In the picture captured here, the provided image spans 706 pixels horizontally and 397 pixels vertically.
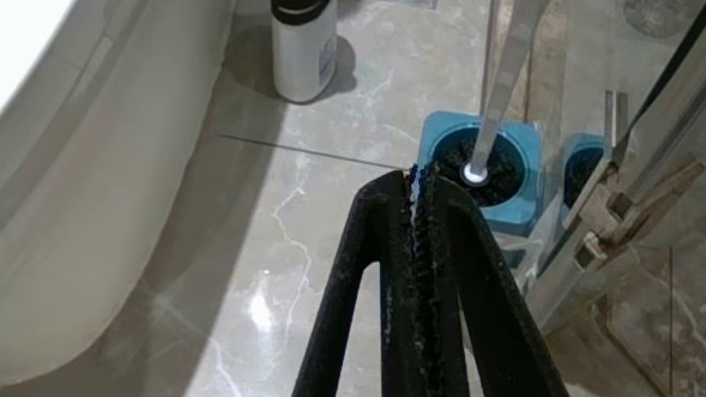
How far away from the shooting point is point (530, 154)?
638 millimetres

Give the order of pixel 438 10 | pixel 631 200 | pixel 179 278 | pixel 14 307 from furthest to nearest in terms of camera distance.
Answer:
pixel 438 10
pixel 179 278
pixel 14 307
pixel 631 200

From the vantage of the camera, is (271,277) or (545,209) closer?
(545,209)

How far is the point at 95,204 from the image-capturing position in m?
0.644

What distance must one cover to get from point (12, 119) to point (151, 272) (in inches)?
15.10

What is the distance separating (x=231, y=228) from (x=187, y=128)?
0.379 feet

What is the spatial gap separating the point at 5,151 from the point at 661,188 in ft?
1.129

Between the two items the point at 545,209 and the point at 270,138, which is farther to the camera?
the point at 270,138

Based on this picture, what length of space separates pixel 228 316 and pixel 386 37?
14.97 inches

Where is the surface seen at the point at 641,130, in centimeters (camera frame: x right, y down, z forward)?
(15.2, -3.6, 41.8)

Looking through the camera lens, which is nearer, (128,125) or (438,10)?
(128,125)

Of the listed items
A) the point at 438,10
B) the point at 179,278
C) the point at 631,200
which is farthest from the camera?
the point at 438,10

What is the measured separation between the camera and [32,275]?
60.1 cm

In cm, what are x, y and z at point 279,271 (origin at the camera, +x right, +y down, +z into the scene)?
(-7.5, 7.1, 76.0)

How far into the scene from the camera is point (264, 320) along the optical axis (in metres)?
0.733

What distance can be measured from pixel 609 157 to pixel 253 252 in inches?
16.01

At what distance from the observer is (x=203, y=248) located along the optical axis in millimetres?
768

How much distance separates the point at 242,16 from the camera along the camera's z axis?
92.8 centimetres

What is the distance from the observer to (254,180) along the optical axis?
80.9 cm

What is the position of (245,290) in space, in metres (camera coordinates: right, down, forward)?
(-0.108, 0.089, 0.747)

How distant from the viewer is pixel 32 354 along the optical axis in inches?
26.22

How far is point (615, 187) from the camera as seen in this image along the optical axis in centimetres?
44.7

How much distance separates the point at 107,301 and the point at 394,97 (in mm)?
380
